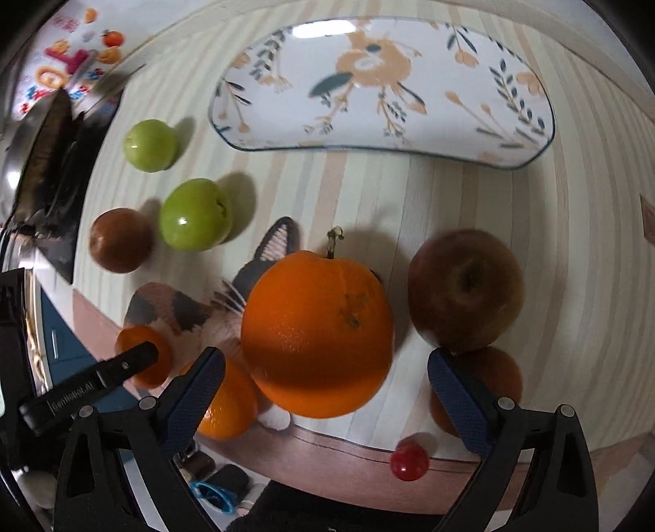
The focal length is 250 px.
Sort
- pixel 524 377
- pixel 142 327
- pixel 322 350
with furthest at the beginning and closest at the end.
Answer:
1. pixel 142 327
2. pixel 524 377
3. pixel 322 350

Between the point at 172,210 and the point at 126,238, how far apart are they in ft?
0.276

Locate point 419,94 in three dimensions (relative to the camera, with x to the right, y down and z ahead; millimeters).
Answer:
(71, -139, 144)

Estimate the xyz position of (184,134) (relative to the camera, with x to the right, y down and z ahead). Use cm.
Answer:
(-15.4, -15.6, 21.0)

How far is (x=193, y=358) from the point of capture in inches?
7.81

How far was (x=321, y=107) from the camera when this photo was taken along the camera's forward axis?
16.3cm

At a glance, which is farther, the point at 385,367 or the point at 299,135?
the point at 299,135

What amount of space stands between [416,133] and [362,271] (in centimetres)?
10.9

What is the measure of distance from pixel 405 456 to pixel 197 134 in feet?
1.095

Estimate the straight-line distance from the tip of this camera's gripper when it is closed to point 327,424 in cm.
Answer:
8.2

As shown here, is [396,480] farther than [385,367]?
Yes

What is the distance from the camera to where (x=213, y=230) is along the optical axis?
0.157m

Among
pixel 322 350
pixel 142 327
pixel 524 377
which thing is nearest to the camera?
pixel 322 350

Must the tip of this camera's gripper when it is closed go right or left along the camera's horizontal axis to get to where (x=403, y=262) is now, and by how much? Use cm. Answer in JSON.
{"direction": "right", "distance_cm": 4.8}

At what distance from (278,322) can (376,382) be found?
55mm

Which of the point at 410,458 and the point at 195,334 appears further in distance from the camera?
the point at 195,334

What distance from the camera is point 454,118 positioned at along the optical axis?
0.453 ft

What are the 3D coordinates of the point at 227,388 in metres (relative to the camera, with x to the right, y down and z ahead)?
(-0.065, 0.073, 0.148)

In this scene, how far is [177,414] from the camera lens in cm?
6.7

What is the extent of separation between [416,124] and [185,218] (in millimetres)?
170

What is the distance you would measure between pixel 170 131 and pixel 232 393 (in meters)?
0.246

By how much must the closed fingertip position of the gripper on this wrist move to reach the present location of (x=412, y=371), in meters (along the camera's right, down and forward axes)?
(0.056, 0.025, 0.024)

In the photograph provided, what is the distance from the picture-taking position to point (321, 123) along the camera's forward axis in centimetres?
16.3

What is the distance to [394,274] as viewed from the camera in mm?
158

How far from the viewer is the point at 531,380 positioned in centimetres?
12.9

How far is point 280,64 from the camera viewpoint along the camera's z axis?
0.564ft

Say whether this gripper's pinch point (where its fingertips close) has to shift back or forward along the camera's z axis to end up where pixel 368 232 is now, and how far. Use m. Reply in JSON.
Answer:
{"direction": "forward", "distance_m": 0.033}
